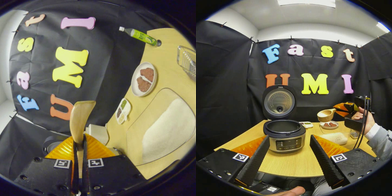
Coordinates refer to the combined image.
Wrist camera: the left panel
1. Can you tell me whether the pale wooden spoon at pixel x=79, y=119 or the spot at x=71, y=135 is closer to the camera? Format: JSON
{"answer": "pale wooden spoon at pixel x=79, y=119"}
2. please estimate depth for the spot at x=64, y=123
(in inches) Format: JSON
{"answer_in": 36.6}
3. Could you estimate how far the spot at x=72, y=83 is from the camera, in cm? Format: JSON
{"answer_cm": 71.5}
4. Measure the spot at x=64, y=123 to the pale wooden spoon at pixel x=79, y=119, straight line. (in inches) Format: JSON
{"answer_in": 38.2}
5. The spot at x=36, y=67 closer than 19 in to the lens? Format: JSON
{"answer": false}
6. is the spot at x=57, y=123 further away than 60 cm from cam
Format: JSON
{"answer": true}
